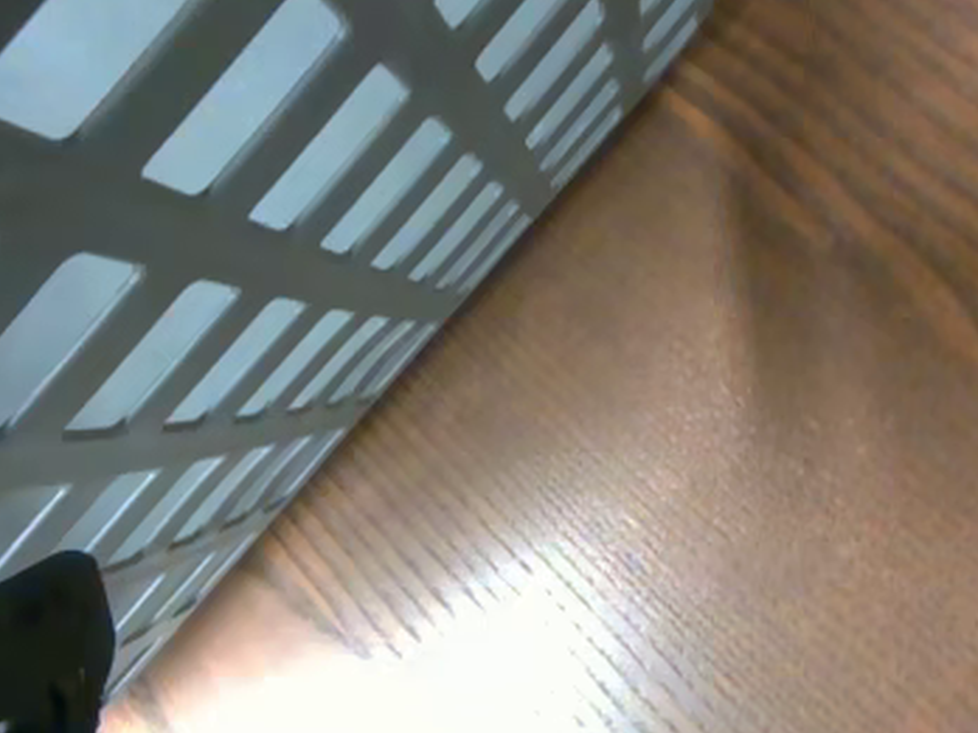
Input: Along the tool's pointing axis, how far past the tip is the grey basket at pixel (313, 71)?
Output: 3 cm.
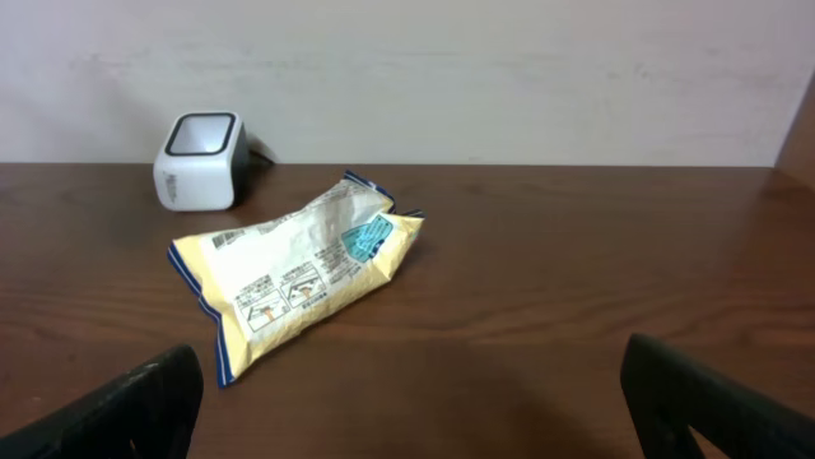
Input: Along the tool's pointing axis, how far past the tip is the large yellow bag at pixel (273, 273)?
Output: 20 cm.
